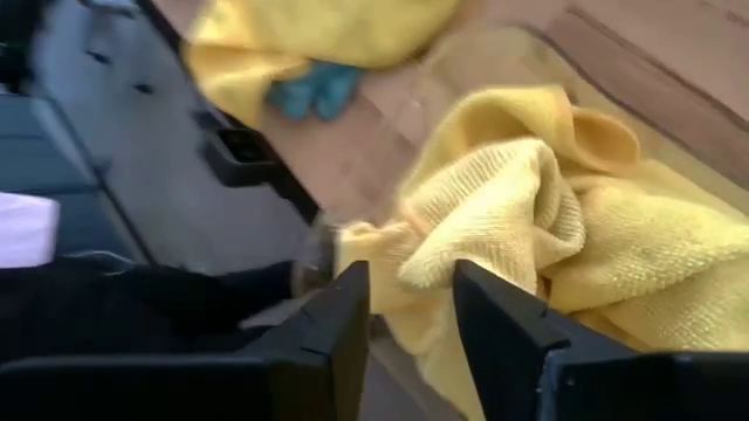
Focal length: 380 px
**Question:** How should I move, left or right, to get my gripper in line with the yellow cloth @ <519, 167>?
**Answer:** right

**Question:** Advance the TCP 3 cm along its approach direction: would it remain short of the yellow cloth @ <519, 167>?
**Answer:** yes

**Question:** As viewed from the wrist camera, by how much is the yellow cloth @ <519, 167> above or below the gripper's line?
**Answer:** up by 2.0 cm

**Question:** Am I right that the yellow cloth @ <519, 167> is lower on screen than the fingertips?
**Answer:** no

